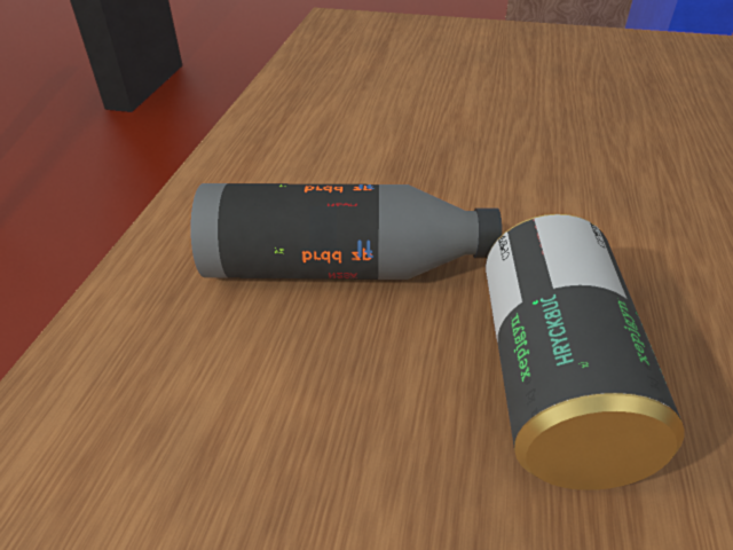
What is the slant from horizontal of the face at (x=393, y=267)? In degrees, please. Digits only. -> 81
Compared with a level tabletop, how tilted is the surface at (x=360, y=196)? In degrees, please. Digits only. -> 6
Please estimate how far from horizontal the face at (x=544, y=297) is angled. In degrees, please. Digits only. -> 30
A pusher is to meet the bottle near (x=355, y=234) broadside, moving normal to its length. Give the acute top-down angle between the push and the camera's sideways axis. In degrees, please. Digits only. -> 89
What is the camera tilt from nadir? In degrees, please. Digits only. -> 48
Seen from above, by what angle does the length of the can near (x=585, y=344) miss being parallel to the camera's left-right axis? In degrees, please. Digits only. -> 87
